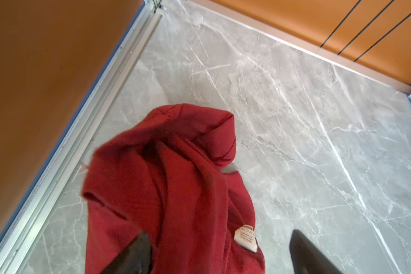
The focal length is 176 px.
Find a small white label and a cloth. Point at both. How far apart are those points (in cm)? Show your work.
Small white label: pixel (245, 238), depth ~ 17.4 cm
Cloth: pixel (171, 176), depth ~ 14.7 cm
Difference in the image plane ~ 9.0 cm
Depth difference = 17.4 - 14.7 = 2.7 cm
Total distance = sqrt(difference in the image plane**2 + depth difference**2) = sqrt(9.0**2 + 2.7**2) = 9.4 cm
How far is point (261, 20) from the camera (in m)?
0.34
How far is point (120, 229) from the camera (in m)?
0.14
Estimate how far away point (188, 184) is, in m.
0.15
